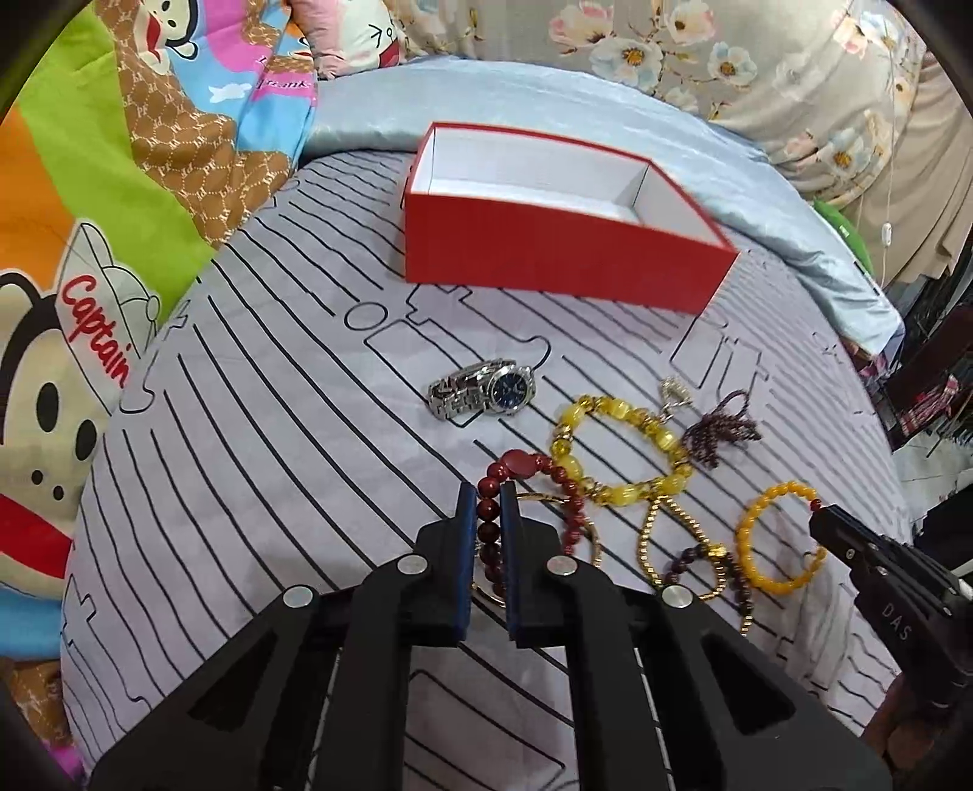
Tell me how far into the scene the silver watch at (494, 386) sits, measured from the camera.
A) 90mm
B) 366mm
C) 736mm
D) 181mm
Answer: D
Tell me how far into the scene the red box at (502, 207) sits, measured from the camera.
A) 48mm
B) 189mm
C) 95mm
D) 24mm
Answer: B
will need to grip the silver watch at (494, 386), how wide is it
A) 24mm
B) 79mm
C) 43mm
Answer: A
